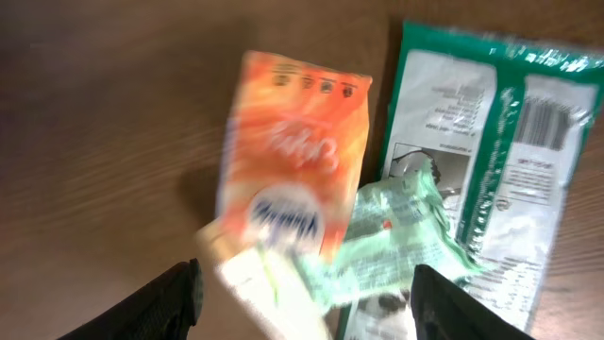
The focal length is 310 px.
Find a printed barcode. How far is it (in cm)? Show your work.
Position in the image: (544, 124)
Endpoints: (520, 119), (568, 129)
Span in the image = sqrt((568 - 520)^2 + (129 - 119)^2) = 49 px
Actual span ≈ 3.4 cm
Depth = focal length * actual span / span in the image = 310 * 3.4 / 49 = 21.5 cm
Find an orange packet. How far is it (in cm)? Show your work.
Position in the image: (298, 122)
Endpoints: (226, 141), (359, 170)
Span in the image = sqrt((359 - 226)^2 + (170 - 141)^2) = 136 px
Actual span ≈ 5.6 cm
Depth = focal length * actual span / span in the image = 310 * 5.6 / 136 = 12.8 cm
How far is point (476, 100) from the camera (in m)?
0.203
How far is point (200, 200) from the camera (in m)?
0.240
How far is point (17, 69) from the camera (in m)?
0.241
